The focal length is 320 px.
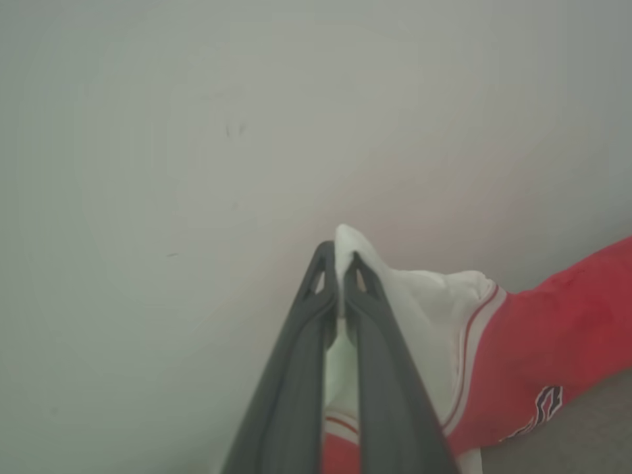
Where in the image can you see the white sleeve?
(422,302)

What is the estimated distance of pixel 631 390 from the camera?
0.214 metres

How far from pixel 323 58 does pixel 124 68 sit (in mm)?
159

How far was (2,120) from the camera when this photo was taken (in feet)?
0.861

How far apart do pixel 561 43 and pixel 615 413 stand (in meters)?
0.369

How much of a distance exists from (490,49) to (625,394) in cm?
33.4

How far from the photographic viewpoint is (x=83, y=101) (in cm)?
26.3

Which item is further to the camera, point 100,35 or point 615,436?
point 100,35

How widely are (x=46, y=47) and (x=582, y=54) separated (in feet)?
1.713

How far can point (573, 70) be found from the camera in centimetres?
32.6

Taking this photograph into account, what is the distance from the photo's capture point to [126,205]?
0.285 metres

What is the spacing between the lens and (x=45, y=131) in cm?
26.6

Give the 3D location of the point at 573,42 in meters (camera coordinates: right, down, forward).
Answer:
(0.290, -0.222, 0.315)

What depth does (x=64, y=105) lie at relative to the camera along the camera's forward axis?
263 mm

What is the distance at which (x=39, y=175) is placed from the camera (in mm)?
271

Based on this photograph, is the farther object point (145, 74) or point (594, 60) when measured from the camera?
point (594, 60)

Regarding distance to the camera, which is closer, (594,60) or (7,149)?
(7,149)

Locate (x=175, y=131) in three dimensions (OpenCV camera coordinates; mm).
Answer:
(-114, -86, 274)

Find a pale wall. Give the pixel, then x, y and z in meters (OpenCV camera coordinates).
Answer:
(131,119), at (-0.146, -0.094, 0.269)
